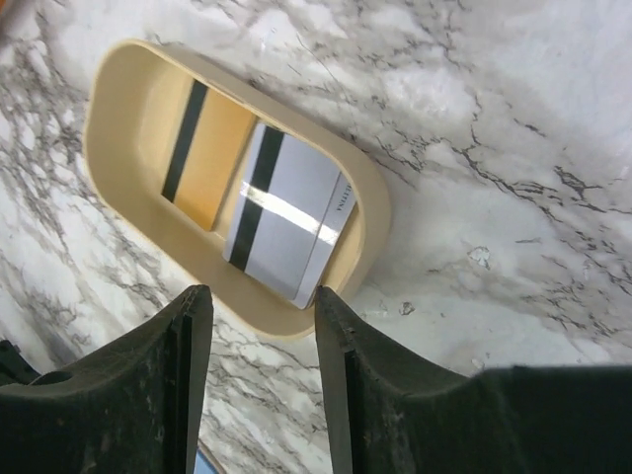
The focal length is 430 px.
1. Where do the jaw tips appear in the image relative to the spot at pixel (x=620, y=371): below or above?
The jaw tips appear above the spot at pixel (x=620, y=371) in the image.
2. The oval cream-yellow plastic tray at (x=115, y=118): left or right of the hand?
Left!
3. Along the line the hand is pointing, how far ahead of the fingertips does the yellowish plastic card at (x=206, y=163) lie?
I'd say 12.3 centimeters.
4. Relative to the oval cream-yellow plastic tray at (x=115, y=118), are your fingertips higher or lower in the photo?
In the photo, the fingertips appear lower than the oval cream-yellow plastic tray at (x=115, y=118).
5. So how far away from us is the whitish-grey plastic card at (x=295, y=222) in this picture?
23.2 centimeters from the camera.
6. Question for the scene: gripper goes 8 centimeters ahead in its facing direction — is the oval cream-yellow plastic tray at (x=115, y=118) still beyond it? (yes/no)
yes
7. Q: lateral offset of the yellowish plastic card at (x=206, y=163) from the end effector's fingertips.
It's 3.7 centimeters left.
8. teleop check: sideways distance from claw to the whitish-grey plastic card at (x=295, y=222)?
1.5 centimeters right to line up with the whitish-grey plastic card at (x=295, y=222).
